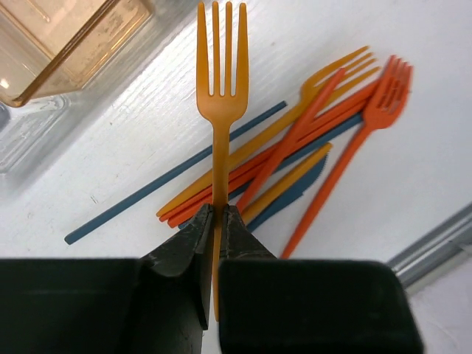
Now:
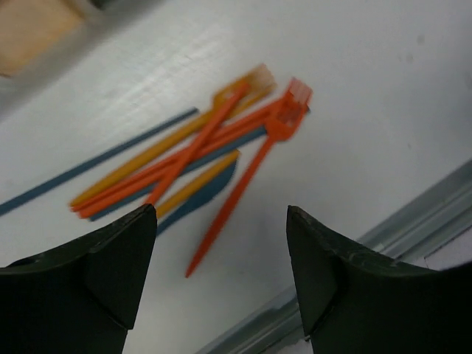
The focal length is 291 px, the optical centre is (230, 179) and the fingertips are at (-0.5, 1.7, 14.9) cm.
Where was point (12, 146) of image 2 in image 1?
[94, 162]
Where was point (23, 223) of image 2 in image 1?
[114, 236]
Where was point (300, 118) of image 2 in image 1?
[399, 100]
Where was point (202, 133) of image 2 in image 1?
[295, 126]
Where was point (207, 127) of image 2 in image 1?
[300, 120]
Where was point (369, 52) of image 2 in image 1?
out of view
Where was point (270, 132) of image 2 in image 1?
[367, 119]
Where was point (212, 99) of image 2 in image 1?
[303, 90]
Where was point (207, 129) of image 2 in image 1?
[300, 121]
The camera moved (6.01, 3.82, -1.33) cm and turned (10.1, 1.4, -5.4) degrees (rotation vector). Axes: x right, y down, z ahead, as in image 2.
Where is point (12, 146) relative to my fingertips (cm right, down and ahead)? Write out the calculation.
Same point in image 1: (94, 162)
Lens distortion: small
Corrected for the turn = (94, 162) rotated by (-10.1, -1.4, 5.4) degrees = (85, 200)
Shift in x = 85 - 12 = 73 px
Pixels from centre = 85 - 230 = -145 px
Depth = (focal length · move right - pixels from centre · move ahead) / shift = (291 · 6.01 - (-145) · (-1.33)) / 73 = (1748.91 - 192.85) / 73 = 1556.06 / 73 = 21.3 cm
Right of the camera ≈ -16.2 cm
Down from the camera ≈ -2.5 cm
Offset = (right, down, depth) - fingertips = (-16.2, -2.5, 21.3) - (-0.5, 1.7, 14.9) = (-15.7, -4.2, 6.4) cm
If I closed now, would that point be between the fingertips? no
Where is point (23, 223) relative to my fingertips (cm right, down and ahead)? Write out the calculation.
Same point in image 1: (114, 236)
Lens distortion: small
Corrected for the turn = (114, 236) rotated by (-10.1, -1.4, 5.4) degrees = (92, 280)
Shift in x = 92 - 23 = 69 px
Pixels from centre = 92 - 230 = -138 px
Depth = (focal length · move right - pixels from centre · move ahead) / shift = (291 · 6.01 - (-138) · (-1.33)) / 69 = (1748.91 - 183.54) / 69 = 1565.37 / 69 = 22.7 cm
Right of the camera ≈ -16.3 cm
Down from the camera ≈ 3.4 cm
Offset = (right, down, depth) - fingertips = (-16.3, 3.4, 22.7) - (-0.5, 1.7, 14.9) = (-15.8, 1.7, 7.8) cm
If I closed now, would that point be between the fingertips? no
